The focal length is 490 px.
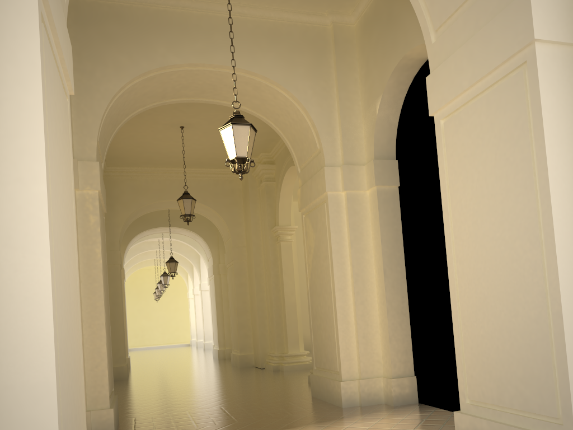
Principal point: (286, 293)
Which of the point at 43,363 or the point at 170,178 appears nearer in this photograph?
the point at 43,363

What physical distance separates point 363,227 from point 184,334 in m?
35.3

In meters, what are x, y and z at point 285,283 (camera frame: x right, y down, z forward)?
(-0.02, -0.29, 14.57)

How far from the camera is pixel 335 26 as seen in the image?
27.4 feet

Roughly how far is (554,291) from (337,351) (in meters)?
4.65

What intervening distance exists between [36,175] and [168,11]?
614 cm

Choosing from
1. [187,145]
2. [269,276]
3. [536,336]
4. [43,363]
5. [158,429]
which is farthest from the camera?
[269,276]

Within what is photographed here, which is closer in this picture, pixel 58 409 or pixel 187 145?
pixel 58 409

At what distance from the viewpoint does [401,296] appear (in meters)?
8.02

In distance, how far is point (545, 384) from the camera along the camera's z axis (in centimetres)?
400

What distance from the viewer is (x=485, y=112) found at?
449 cm

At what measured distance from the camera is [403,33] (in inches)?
276

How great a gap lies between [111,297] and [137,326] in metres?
26.7

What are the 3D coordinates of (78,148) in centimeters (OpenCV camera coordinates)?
(-303, -210, 712)

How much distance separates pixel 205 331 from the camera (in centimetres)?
2931

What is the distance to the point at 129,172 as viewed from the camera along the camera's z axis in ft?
50.7

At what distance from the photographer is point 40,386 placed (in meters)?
2.71

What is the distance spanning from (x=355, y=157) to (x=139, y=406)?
6213 mm

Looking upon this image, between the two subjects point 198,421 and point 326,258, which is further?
point 326,258

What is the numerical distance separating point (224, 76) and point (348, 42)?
7.32ft

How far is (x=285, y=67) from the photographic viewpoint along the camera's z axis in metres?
8.15

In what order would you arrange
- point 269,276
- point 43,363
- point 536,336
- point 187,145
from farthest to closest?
point 269,276, point 187,145, point 536,336, point 43,363

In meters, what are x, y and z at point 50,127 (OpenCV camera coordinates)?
(-1.47, -1.03, 3.04)
